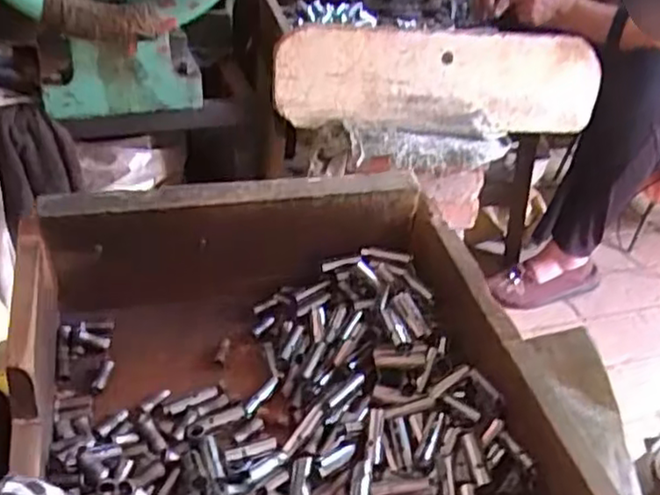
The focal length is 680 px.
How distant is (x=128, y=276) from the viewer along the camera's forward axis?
0.562m

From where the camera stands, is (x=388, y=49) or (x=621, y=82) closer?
(x=388, y=49)

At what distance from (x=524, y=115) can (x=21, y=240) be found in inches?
31.01

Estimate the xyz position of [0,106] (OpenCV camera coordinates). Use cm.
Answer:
(-45.0, -19.2, 95.3)

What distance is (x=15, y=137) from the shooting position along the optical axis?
3.136ft

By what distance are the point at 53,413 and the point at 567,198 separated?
96.6 centimetres

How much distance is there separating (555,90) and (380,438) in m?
0.746

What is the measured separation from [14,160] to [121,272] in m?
0.471

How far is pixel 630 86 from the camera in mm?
1094

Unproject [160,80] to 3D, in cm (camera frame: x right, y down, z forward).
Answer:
(-23.6, -23.2, 96.0)

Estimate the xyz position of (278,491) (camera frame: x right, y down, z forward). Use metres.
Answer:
(-0.033, 0.160, 0.449)

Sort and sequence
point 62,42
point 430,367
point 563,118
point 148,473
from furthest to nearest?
1. point 563,118
2. point 62,42
3. point 430,367
4. point 148,473

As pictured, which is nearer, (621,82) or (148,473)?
(148,473)

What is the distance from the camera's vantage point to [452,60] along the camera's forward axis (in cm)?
99.6

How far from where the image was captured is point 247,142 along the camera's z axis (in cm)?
105.6

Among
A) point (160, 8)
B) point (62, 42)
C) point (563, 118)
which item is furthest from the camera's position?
point (563, 118)

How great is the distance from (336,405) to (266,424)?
2.12 inches

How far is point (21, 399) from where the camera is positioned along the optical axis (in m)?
0.432

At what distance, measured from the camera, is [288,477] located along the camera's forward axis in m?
0.459

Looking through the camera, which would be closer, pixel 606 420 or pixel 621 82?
pixel 606 420

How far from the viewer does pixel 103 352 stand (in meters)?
0.541

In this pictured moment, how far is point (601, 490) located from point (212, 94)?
853 mm

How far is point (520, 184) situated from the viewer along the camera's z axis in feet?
4.413
